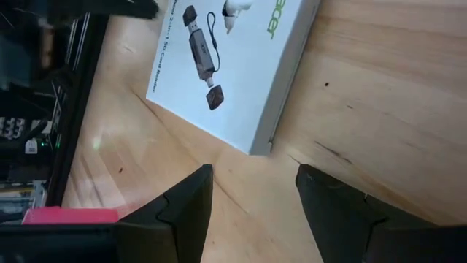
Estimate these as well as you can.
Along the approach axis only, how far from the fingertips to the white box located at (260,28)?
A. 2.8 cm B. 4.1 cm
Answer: A
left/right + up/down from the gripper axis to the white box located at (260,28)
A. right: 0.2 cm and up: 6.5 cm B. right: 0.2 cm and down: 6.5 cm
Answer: A
